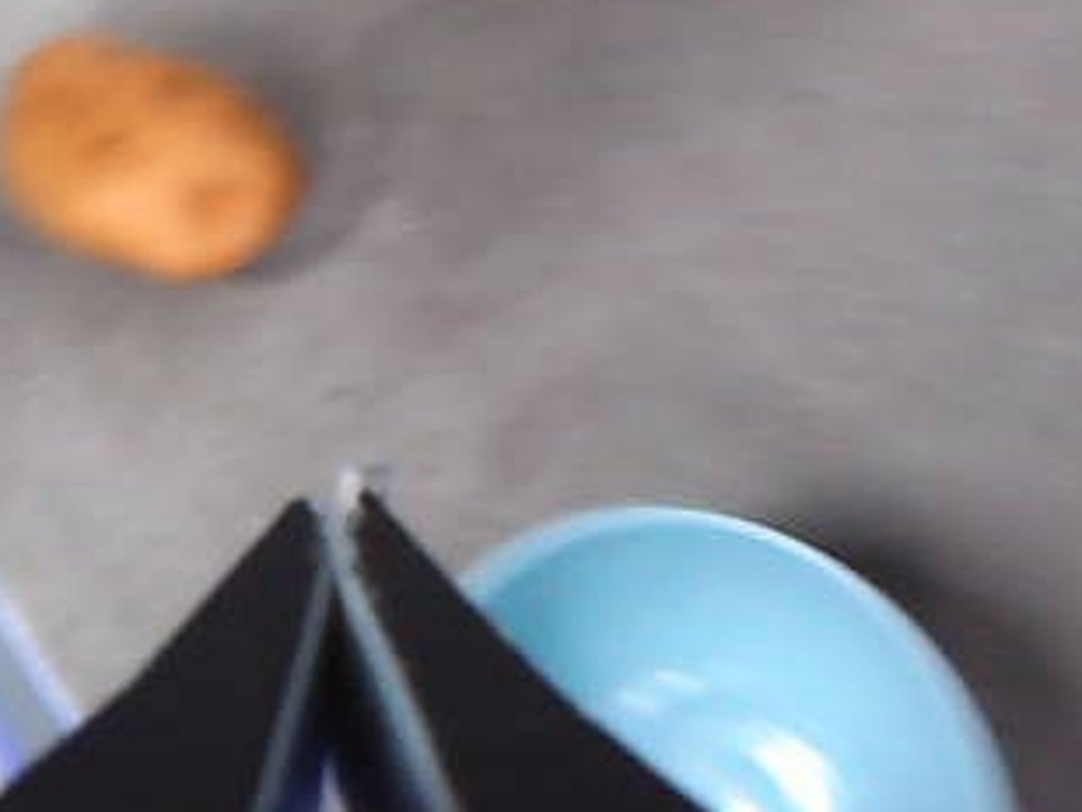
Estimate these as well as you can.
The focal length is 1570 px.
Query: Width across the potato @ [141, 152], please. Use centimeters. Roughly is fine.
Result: 6 cm
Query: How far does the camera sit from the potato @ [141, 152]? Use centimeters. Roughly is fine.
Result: 42 cm
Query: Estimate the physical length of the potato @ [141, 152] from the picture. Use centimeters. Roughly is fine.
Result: 9 cm
